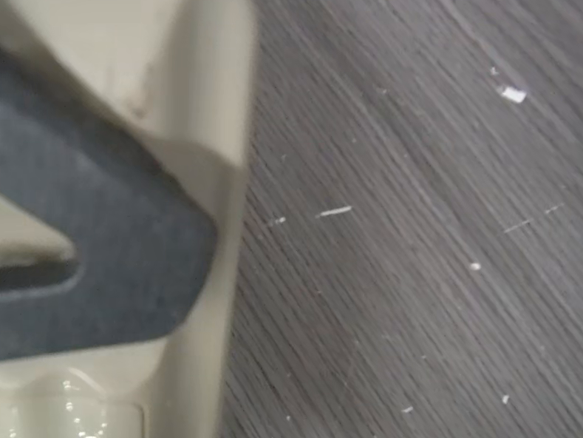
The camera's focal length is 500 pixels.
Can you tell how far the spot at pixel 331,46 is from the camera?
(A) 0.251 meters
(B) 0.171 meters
B
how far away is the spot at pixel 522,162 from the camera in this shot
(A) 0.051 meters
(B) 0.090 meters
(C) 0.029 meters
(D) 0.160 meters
D
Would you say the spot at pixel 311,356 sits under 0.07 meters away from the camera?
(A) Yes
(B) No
B
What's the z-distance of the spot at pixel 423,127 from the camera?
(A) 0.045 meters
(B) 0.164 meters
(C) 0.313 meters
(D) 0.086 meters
B
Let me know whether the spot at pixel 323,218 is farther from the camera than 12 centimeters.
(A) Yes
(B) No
A
